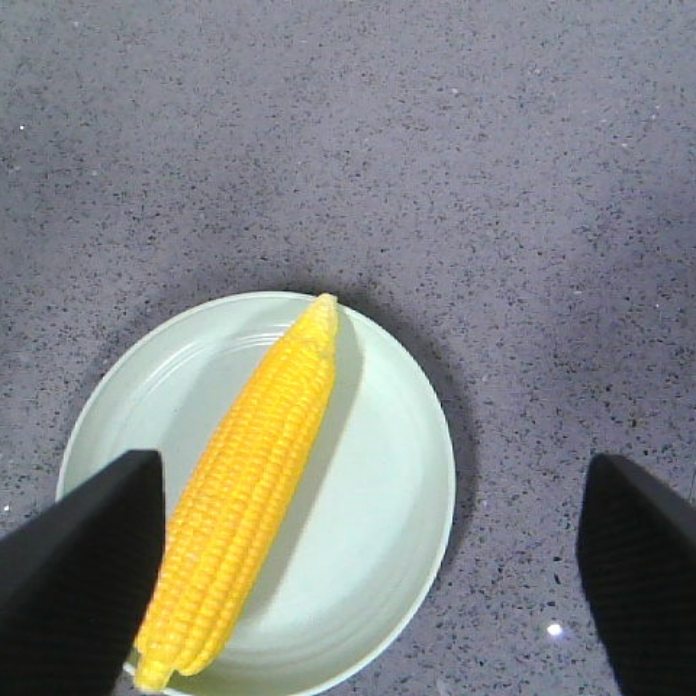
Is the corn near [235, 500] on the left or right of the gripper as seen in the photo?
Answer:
left
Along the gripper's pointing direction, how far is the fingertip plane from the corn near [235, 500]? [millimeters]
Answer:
169 millimeters
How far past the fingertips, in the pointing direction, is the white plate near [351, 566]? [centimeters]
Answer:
17.9 centimeters
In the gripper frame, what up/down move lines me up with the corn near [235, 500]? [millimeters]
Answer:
116 millimeters down
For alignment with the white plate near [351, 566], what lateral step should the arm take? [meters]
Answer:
0.010 meters to the left
